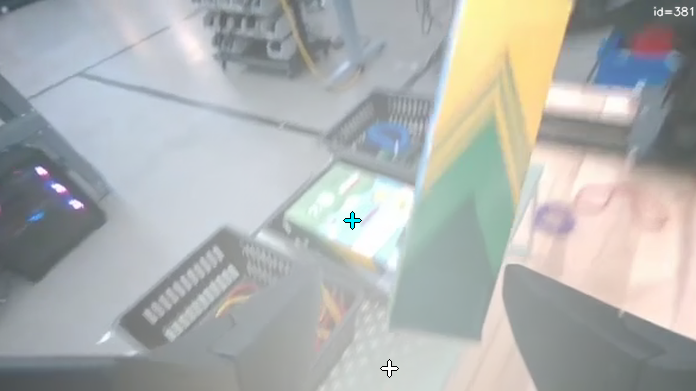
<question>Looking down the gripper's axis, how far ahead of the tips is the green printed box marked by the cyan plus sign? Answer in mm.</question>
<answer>~188 mm</answer>
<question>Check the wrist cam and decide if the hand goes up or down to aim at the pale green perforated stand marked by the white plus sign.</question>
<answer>down</answer>
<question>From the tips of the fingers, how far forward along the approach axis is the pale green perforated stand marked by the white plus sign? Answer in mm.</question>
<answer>~126 mm</answer>
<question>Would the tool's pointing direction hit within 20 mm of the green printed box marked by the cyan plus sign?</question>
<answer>no</answer>
